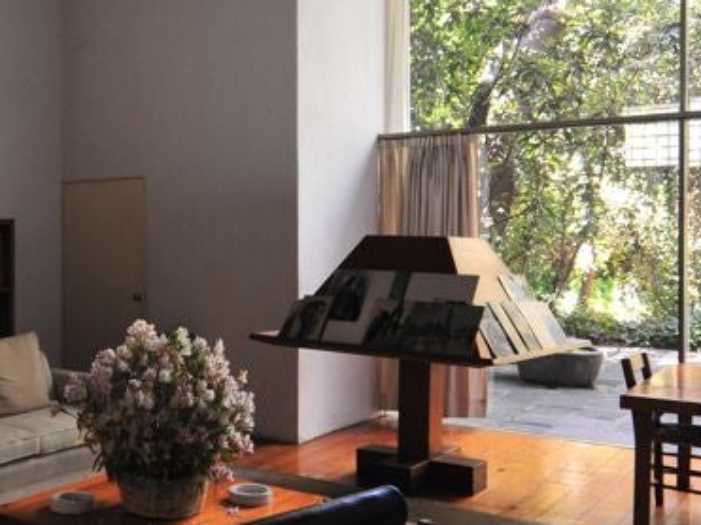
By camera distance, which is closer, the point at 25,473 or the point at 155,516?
the point at 155,516

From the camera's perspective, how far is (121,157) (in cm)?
721

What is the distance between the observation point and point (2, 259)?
650 cm

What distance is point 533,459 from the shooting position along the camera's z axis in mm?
6583

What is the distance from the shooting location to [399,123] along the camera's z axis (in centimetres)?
766

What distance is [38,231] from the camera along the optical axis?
729cm

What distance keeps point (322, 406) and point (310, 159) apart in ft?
6.08

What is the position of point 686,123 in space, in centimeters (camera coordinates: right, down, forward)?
(218, -93, 668)

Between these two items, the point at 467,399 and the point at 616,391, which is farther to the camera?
the point at 616,391

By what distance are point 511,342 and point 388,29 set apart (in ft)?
11.4

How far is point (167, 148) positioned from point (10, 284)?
1.60m

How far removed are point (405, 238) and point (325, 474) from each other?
1.57 m

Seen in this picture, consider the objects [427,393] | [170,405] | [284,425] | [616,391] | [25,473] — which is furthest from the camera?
[616,391]

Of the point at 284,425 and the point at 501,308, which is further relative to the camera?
the point at 284,425

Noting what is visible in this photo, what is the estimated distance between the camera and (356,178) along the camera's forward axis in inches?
289

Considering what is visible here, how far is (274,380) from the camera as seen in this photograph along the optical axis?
6.77 meters

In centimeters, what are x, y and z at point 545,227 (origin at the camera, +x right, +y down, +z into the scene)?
(142, -27, 742)

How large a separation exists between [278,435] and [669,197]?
125 inches

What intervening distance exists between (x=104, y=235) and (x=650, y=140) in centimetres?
410

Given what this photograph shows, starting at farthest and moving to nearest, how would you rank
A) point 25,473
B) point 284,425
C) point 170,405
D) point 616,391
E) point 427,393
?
point 616,391 → point 284,425 → point 427,393 → point 25,473 → point 170,405

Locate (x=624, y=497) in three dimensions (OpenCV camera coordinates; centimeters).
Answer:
(153, 136, 576)

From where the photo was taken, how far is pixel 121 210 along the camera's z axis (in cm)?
721

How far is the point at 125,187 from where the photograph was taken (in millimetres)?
7195
